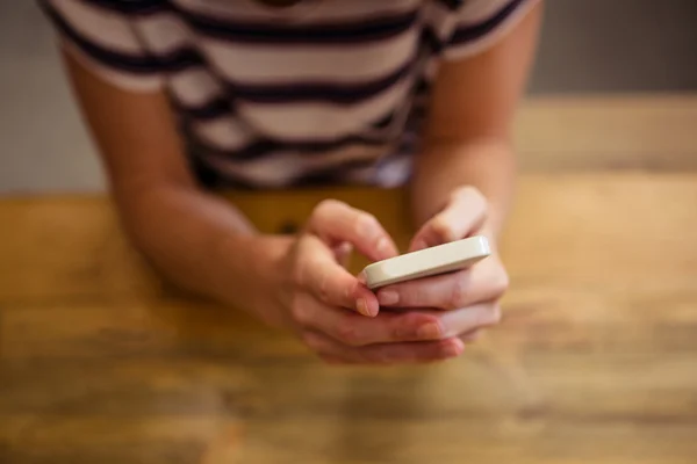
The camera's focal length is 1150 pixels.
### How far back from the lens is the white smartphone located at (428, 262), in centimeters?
53.6 cm

